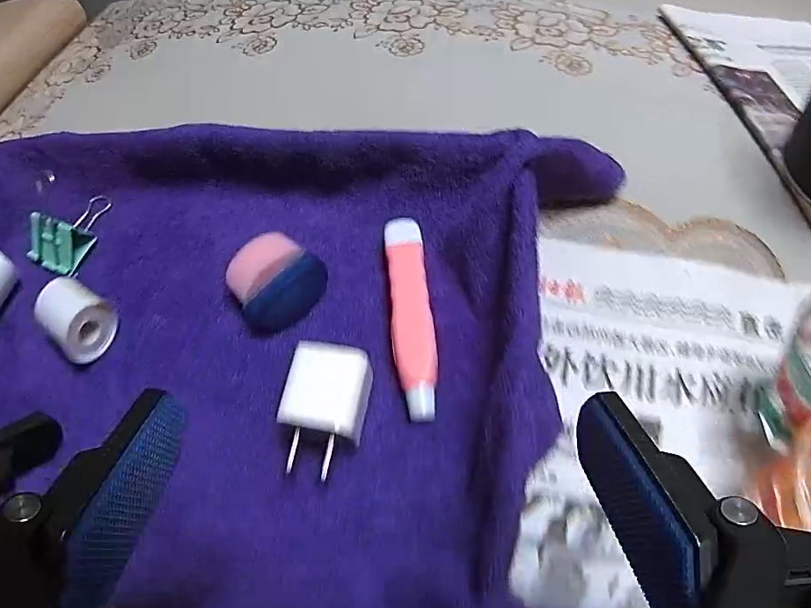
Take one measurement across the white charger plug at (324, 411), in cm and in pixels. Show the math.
Actual span ≈ 2.8 cm
Edge pixels: (281, 401), (362, 420)
Span in the image = sqrt((362 - 281)^2 + (420 - 401)^2) = 83 px
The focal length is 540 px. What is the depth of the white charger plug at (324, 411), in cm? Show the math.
Distance = focal length * actual span / span in the image = 540 * 2.8 / 83 = 18.2 cm
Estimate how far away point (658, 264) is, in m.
0.22
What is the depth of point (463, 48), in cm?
33.5
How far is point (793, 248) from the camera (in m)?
0.21
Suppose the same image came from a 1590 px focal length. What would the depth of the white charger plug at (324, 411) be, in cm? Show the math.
Distance = focal length * actual span / span in the image = 1590 * 2.8 / 83 = 53.6 cm
